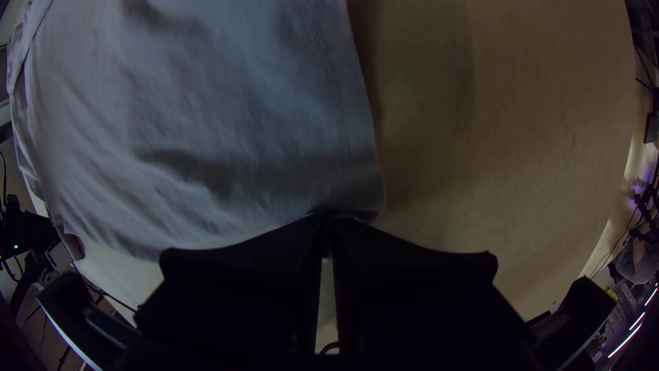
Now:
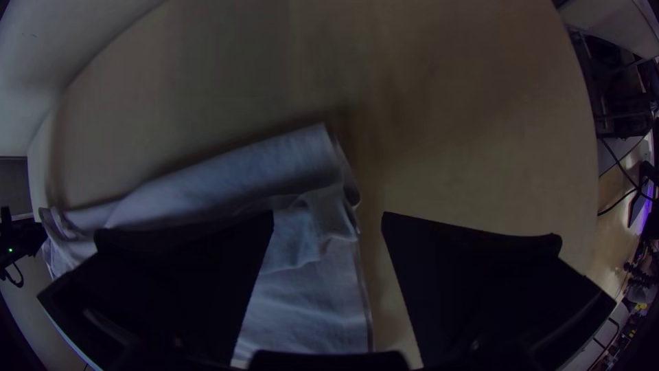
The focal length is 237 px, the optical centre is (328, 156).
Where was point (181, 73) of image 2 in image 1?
out of view
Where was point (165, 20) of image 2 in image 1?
out of view
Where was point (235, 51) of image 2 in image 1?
out of view
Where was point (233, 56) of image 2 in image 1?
out of view
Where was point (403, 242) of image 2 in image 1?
on the gripper
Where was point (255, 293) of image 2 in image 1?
out of view
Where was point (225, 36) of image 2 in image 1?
out of view
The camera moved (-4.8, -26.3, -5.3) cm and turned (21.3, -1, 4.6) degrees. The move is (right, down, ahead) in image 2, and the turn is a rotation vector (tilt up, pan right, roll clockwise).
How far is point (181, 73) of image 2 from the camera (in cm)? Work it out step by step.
Match in image 1: out of view, so can't triangulate
Estimated depth ≈ 16.0 cm
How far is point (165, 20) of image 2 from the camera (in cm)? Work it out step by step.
Match in image 1: out of view, so can't triangulate
Estimated depth ≈ 16.4 cm
